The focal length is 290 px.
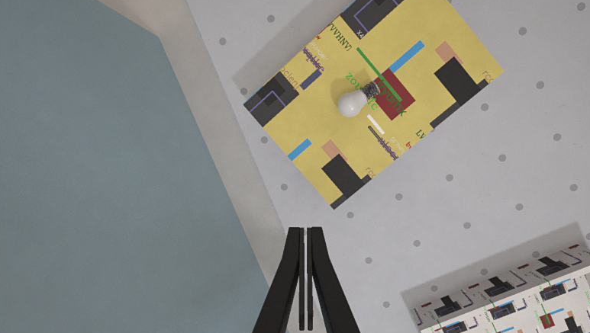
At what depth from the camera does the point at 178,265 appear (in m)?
0.620

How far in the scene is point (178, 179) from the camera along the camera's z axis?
75.3 cm

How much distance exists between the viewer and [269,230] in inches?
39.99

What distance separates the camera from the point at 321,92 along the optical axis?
281 mm

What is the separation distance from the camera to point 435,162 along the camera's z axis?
310 mm

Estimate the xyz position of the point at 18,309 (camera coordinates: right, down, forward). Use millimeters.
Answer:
(-309, 161, 333)

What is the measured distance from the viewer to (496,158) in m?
0.302

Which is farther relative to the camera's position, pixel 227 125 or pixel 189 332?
pixel 227 125

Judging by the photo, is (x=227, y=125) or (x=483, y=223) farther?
(x=227, y=125)

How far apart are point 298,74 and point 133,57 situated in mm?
688

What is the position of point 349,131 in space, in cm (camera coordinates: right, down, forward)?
(5.4, -3.4, 28.2)

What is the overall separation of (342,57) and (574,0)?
9.47 inches

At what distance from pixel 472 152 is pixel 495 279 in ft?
0.473

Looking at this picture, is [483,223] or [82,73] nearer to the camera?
[483,223]

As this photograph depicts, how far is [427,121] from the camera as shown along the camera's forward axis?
27.3cm

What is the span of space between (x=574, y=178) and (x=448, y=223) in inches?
5.41

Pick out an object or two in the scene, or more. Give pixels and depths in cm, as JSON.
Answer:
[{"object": "bulb", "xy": [356, 99], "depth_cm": 25.8}, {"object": "book", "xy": [407, 72], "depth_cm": 27.0}]

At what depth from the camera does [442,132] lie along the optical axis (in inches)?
12.04
